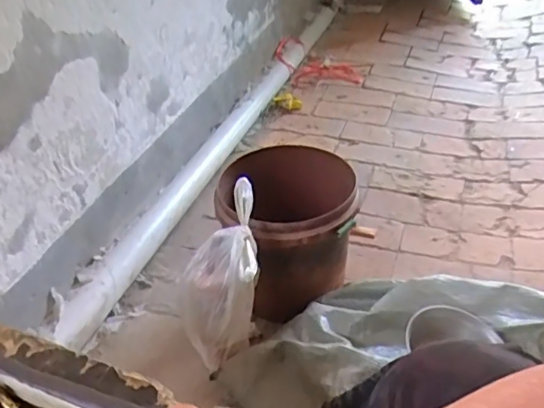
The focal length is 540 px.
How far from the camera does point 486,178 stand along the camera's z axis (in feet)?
4.560

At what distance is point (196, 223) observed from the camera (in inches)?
49.52

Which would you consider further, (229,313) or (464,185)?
(464,185)

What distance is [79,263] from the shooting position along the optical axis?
3.357 feet

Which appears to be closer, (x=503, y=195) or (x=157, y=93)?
(x=157, y=93)

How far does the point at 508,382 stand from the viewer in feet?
1.034

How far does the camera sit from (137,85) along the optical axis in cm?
106.9

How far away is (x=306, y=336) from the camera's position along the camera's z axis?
872mm

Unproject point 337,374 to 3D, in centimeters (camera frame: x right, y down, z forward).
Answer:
(9.5, 24.7, 78.3)

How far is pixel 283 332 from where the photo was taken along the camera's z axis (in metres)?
0.937

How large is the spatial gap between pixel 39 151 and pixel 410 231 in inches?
31.50

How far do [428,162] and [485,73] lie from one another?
62.8cm

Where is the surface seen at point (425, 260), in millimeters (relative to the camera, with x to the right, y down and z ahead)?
(330, 122, 1164)

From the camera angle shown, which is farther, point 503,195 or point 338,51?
point 338,51

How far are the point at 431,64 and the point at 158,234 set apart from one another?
1.195 meters

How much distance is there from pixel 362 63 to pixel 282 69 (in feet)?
0.958

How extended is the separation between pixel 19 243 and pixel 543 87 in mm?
1623

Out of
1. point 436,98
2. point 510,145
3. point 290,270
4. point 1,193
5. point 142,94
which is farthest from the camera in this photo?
point 436,98

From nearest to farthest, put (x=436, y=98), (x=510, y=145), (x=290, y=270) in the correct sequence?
1. (x=290, y=270)
2. (x=510, y=145)
3. (x=436, y=98)

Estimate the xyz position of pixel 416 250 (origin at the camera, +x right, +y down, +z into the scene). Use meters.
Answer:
(0.317, 0.102, 1.189)

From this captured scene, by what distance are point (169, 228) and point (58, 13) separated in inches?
19.97

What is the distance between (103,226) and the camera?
107.8cm

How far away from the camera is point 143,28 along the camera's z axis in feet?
3.415
